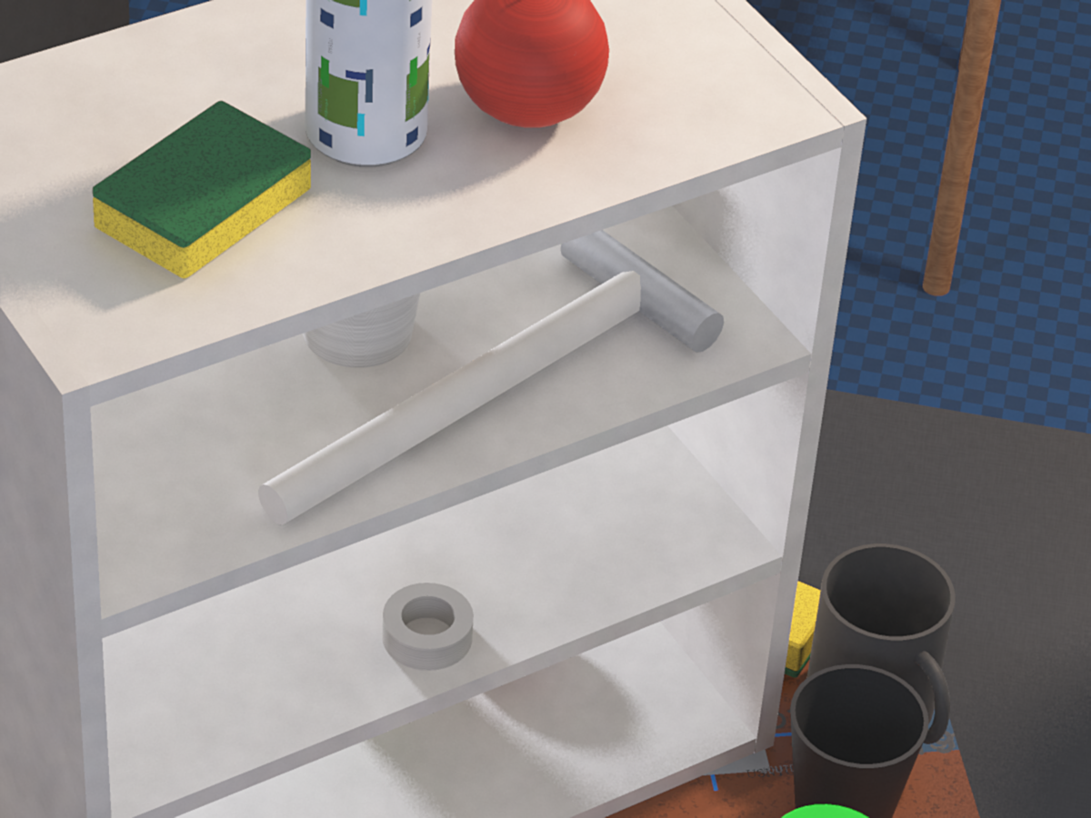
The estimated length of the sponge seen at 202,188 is 0.1 metres.
